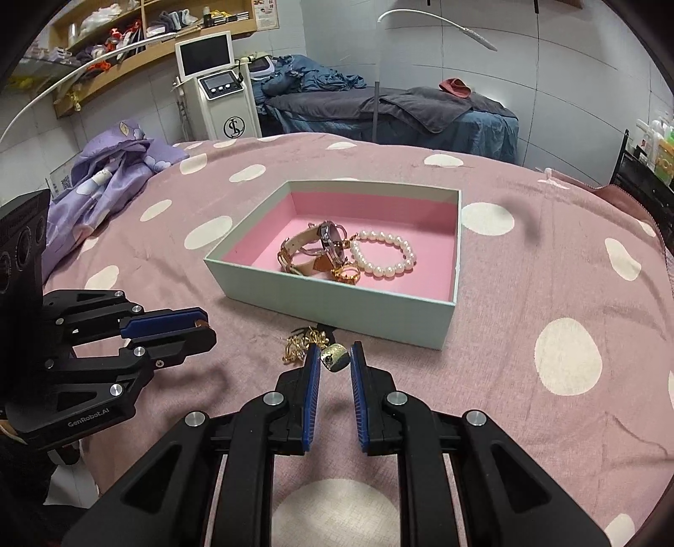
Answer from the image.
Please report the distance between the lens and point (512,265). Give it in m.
Estimated at 0.200 m.
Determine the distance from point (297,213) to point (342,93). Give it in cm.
About 139.5 cm, straight-line.
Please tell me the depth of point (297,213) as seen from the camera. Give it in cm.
I'd say 31.6 cm.
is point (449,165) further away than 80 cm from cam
No.
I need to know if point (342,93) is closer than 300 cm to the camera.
Yes.
